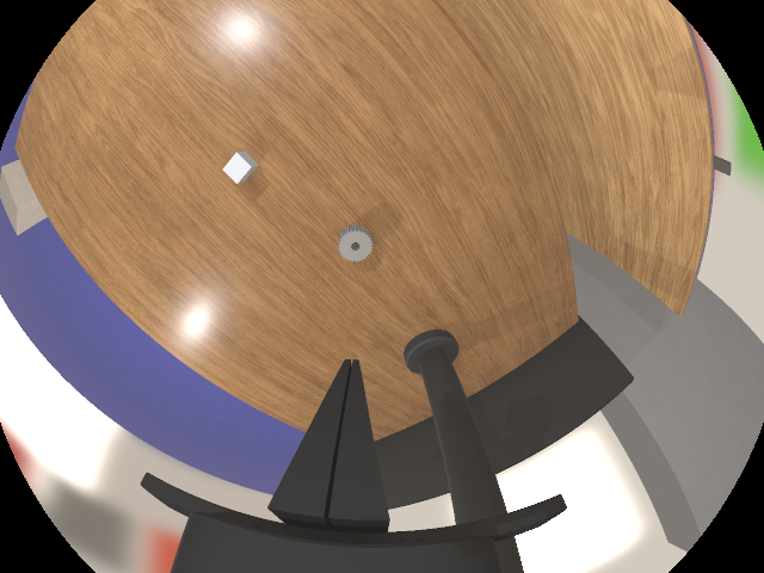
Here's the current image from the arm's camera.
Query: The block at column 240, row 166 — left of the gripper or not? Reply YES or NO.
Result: YES
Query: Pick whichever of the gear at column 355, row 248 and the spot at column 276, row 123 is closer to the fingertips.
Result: the gear at column 355, row 248
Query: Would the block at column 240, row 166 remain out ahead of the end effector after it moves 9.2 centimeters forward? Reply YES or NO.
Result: YES
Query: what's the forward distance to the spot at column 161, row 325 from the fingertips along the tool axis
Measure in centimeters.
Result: 18.1 centimeters
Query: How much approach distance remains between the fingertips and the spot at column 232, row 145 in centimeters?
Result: 16.6 centimeters
